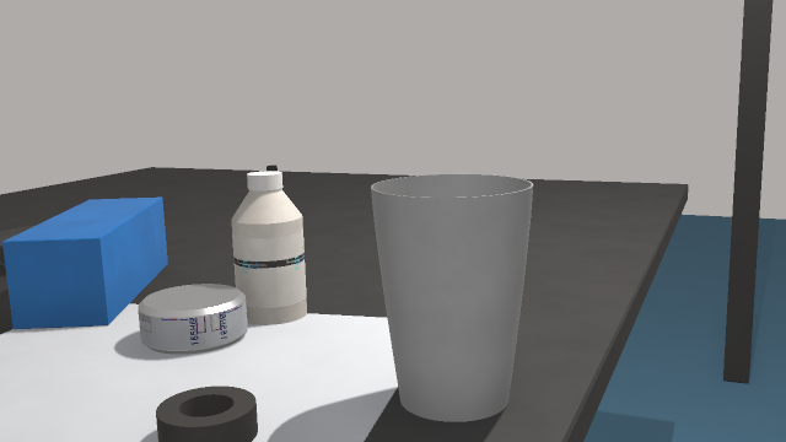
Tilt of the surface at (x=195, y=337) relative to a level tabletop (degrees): 90
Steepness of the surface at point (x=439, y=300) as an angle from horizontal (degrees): 84
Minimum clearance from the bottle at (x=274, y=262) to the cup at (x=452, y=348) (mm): 165
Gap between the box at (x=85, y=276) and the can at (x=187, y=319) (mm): 49
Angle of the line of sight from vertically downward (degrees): 79
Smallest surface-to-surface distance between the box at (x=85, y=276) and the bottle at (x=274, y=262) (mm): 109
